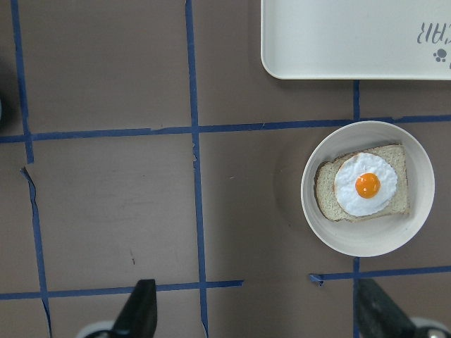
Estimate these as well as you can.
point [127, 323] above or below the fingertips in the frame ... below
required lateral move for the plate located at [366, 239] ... right
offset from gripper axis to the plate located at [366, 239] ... 19.7 centimeters to the right and 8.6 centimeters down
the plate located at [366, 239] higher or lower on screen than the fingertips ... higher
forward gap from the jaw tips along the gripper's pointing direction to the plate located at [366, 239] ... 33.0 centimeters
